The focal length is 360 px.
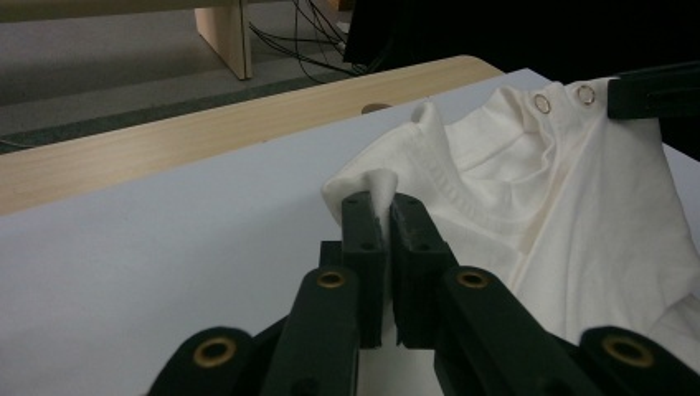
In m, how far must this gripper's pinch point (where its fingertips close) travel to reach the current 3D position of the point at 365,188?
0.01

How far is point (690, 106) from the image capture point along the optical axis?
0.19 meters

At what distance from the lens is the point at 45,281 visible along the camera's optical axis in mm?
204

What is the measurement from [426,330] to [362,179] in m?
0.06

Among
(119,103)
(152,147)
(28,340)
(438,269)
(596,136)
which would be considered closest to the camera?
(438,269)

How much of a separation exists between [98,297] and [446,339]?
210 mm

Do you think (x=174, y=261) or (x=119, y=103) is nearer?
(x=174, y=261)

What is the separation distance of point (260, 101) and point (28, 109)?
4.838 ft

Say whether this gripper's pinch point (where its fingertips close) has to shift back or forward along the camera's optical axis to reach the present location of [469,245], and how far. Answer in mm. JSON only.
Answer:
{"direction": "forward", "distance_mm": 51}

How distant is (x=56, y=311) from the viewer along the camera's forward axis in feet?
0.63

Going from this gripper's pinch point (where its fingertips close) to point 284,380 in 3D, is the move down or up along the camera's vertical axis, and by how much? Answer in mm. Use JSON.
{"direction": "down", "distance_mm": 17}

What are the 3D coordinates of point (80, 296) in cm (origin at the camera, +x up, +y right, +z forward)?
(-5.5, -15.2, 20.1)

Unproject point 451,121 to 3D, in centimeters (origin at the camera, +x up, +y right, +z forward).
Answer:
(8.3, 10.9, 38.2)

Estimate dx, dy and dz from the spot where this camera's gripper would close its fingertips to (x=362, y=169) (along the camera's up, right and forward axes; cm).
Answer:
(1.8, -0.5, 2.0)

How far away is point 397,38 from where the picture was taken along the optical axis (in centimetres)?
128.5

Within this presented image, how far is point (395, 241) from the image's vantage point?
0.297ft

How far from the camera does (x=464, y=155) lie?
19.2cm

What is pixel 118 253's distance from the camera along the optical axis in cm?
22.3

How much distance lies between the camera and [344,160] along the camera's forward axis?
12.36 inches

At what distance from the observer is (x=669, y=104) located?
19.1 centimetres

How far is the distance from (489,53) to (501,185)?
3.316 ft

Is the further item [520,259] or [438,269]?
[520,259]

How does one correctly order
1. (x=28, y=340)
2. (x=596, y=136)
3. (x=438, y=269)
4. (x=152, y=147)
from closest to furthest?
(x=438, y=269) → (x=28, y=340) → (x=596, y=136) → (x=152, y=147)

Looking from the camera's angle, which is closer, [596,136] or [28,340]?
[28,340]

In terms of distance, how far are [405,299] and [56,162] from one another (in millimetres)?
339

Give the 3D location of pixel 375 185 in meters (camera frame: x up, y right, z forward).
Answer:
(0.004, 0.008, 0.117)

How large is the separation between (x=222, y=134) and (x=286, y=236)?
157 mm
